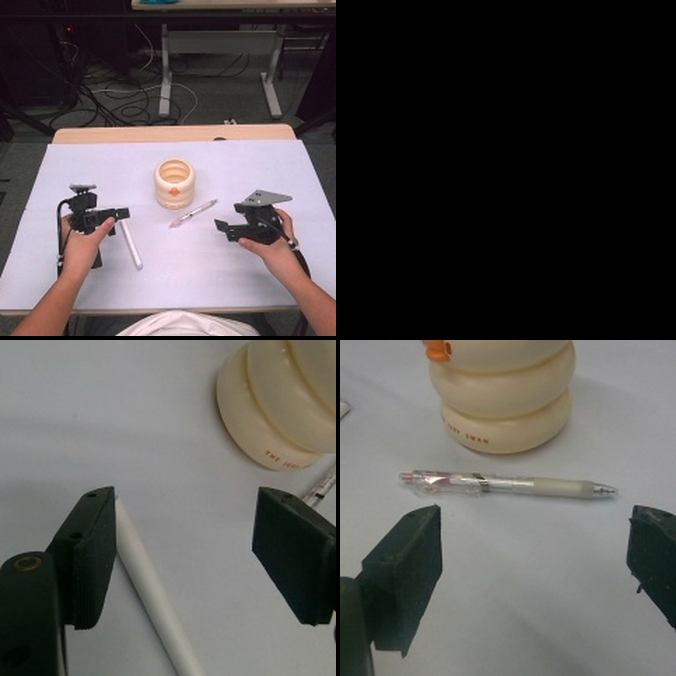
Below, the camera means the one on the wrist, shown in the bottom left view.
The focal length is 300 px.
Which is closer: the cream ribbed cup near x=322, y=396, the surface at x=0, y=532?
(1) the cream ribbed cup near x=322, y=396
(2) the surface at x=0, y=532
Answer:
2
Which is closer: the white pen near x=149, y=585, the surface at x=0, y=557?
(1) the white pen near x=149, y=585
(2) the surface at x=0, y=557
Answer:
2
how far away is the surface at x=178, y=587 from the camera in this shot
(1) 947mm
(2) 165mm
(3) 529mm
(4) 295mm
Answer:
2
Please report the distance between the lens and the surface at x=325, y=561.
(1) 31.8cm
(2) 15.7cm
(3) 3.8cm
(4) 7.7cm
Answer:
4
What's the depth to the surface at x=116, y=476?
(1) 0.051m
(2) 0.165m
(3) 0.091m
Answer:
2
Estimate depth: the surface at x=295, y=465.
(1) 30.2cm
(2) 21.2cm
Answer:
2
